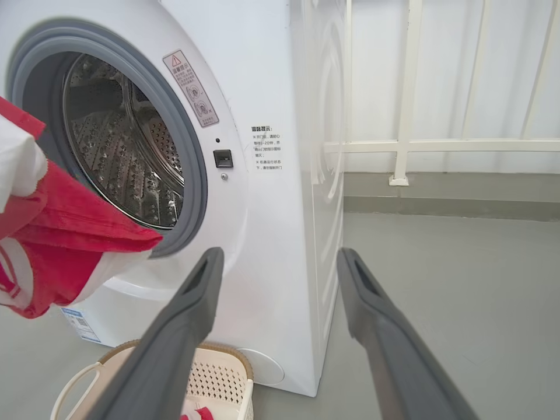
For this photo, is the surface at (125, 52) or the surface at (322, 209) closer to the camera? Between the surface at (125, 52) and the surface at (322, 209), the one more in the foreground is the surface at (125, 52).
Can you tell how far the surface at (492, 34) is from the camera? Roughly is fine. The distance from the camera to the surface at (492, 34) is 86 centimeters.
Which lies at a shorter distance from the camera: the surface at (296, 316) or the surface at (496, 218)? Of the surface at (496, 218) and the surface at (296, 316), the one nearer the lens is the surface at (296, 316).
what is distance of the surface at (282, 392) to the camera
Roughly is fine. The distance from the camera to the surface at (282, 392) is 52 centimeters.
